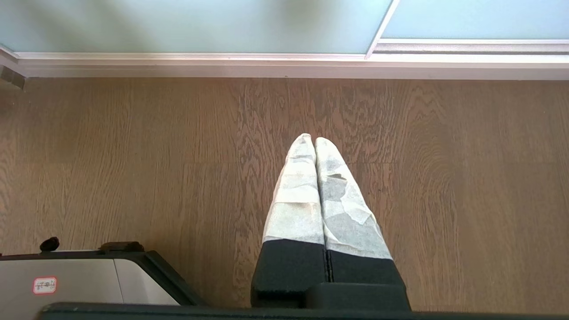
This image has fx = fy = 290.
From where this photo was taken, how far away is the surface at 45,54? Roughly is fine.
67 cm
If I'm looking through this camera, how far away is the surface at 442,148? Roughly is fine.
71 cm
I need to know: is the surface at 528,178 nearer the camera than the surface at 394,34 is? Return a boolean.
false
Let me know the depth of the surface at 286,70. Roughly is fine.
72 cm
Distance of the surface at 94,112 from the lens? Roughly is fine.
72 cm
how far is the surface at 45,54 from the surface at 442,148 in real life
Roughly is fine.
99 cm
